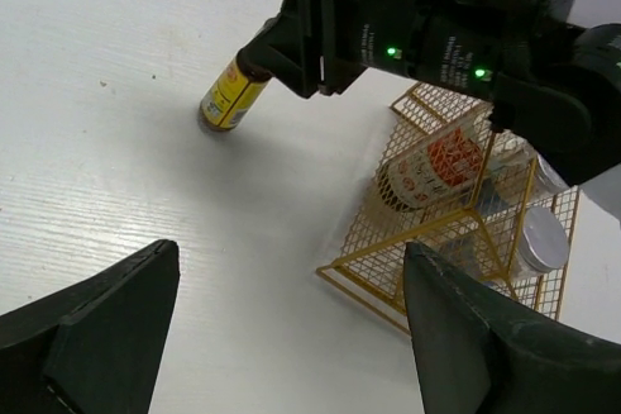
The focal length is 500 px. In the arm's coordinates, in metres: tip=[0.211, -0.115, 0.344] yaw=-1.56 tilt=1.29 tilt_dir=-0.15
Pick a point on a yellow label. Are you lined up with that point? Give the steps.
Yellow label: at (233, 94)
Spot straight below the gripper: (119, 338)
Gap right in the picture ≈ 0.062 m
Gap up in the picture ≈ 0.215 m
Picture right, in the arm's axes = (cos(yaw), sin(yaw)) = (cos(-1.56), sin(-1.56)) = (0.011, -1.000)
Picture up, in the arm's axes = (-sin(yaw), cos(yaw)) = (1.000, 0.011)
Move = gap right × picture right + gap up × picture up = 0.062 × (0.011, -1.000) + 0.215 × (1.000, 0.011) = (0.216, -0.060) m
Target = tip + move = (0.211, -0.115) + (0.216, -0.060) = (0.427, -0.175) m
Distance to move = √(0.216² + (-0.060)²) = 0.224 m
Lined up (within 0.02 m)? 0.224 ≥ 0.02, so no
